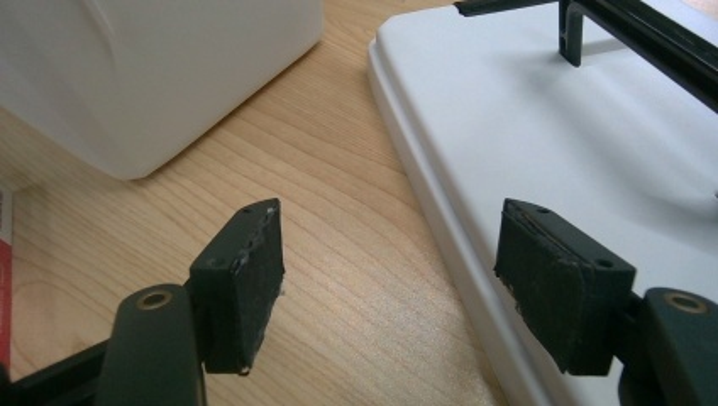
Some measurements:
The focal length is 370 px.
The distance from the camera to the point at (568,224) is 81 mm.
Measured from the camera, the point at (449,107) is 162 mm away.
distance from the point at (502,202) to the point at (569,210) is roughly 23 mm
